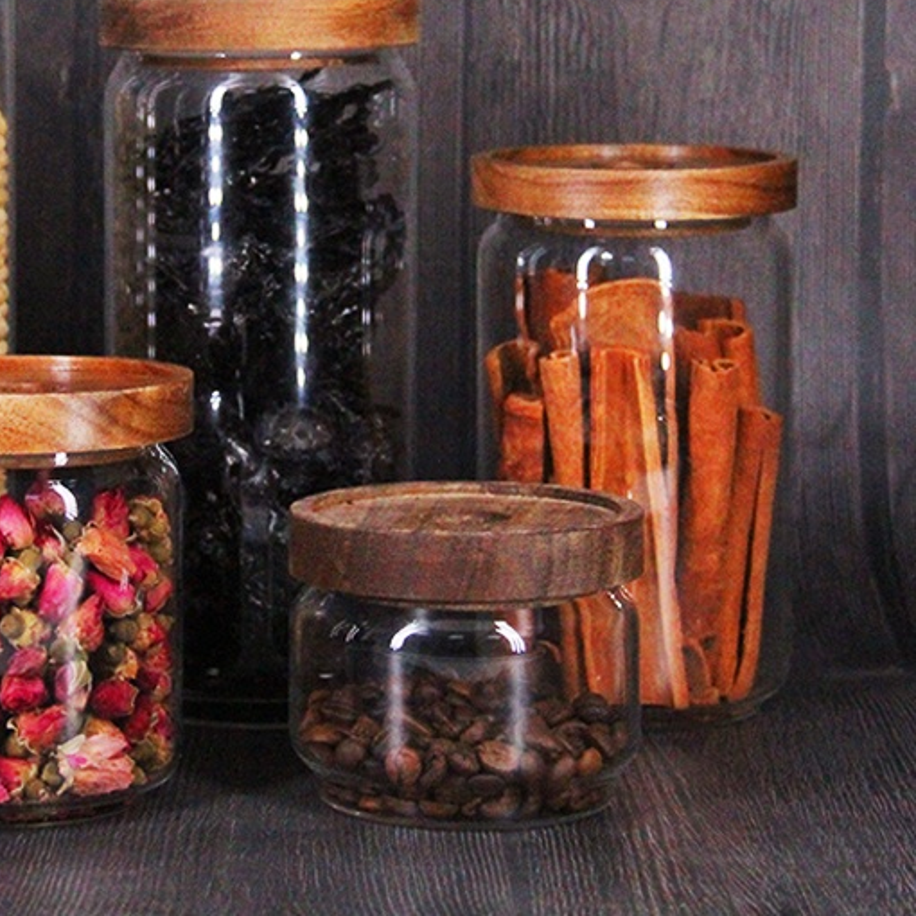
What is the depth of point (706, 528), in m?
1.326
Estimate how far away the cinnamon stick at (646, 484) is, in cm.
132.2
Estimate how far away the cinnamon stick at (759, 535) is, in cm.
134.0
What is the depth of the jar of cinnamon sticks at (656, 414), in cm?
133.0
